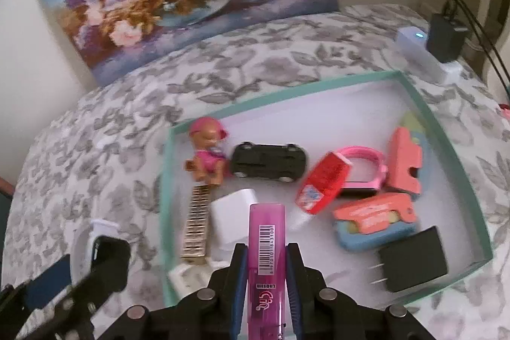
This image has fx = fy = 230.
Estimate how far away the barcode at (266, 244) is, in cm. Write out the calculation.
Actual size ≈ 2.6 cm
Opposite edges: (266, 275), (267, 225)
Size in pixels = √((267 - 266)² + (275 - 225)²) = 50 px
Depth = focal length · actual size / size in pixels = 230 · 2.6 / 50 = 12.0 cm
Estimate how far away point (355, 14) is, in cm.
32.7
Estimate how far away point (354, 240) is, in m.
0.167
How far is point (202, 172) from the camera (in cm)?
22.0
